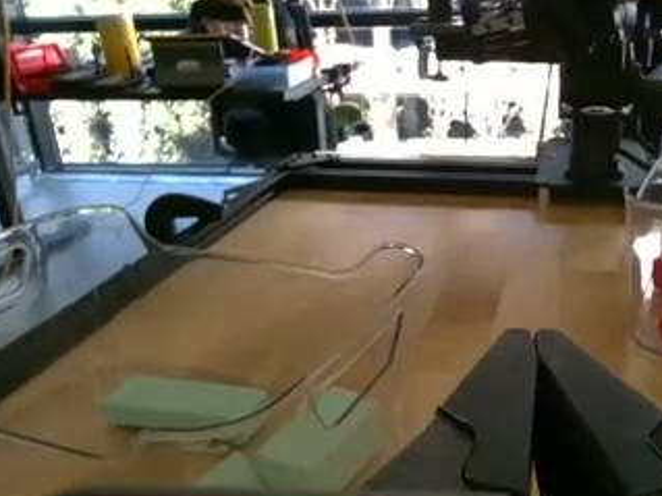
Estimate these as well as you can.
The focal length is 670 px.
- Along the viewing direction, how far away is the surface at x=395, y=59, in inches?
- 131.9 inches
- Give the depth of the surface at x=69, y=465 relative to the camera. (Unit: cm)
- 40.1 centimetres
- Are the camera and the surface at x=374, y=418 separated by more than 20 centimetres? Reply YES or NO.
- YES
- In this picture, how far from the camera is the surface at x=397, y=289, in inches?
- 22.3 inches
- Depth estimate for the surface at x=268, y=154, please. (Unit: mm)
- 2649 millimetres
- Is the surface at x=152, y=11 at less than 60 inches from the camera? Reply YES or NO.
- NO
